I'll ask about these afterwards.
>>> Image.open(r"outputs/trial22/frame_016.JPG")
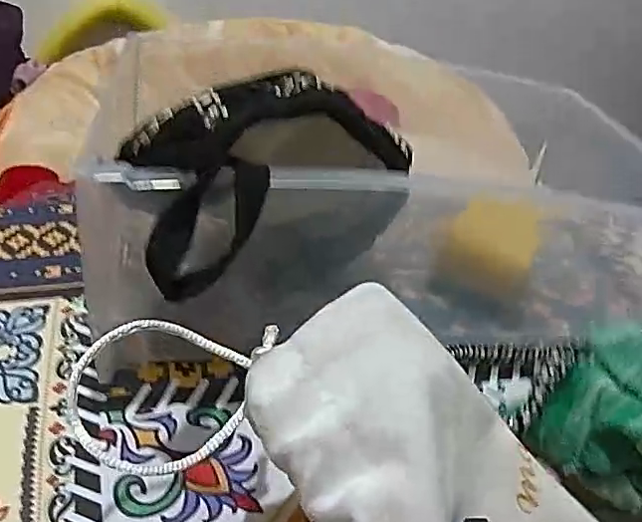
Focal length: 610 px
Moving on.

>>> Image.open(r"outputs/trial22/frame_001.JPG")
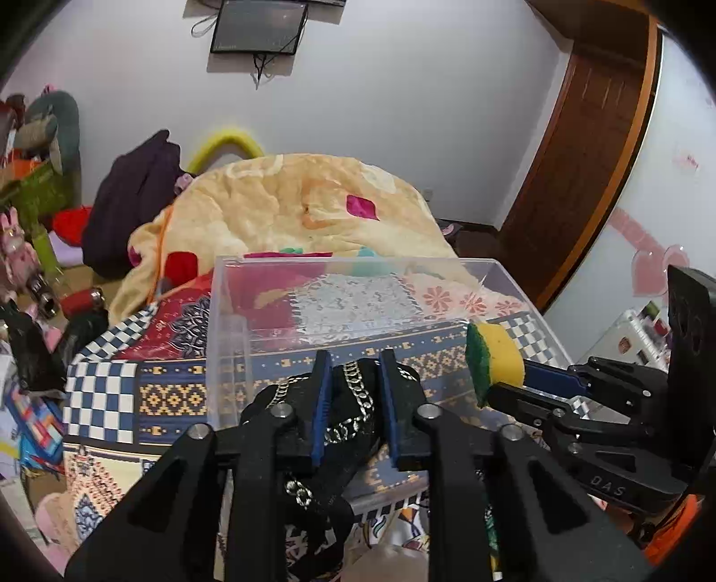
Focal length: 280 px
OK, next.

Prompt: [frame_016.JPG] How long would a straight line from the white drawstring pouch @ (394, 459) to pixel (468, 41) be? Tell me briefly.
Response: Close to 178.5cm.

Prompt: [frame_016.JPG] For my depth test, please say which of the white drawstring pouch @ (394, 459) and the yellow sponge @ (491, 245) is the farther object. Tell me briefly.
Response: That would be the yellow sponge.

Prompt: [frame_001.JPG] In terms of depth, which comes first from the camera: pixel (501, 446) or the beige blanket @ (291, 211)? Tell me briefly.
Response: Going with pixel (501, 446).

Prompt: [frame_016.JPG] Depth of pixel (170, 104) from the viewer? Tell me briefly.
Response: Close to 30.5cm.

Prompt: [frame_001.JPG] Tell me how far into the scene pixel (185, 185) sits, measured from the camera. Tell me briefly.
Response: It's roughly 61.5cm from the lens.

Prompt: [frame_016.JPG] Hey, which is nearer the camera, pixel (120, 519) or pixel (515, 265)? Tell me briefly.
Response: Pixel (120, 519) sits closer.

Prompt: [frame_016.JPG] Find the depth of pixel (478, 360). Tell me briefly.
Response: Roughly 23.2cm.

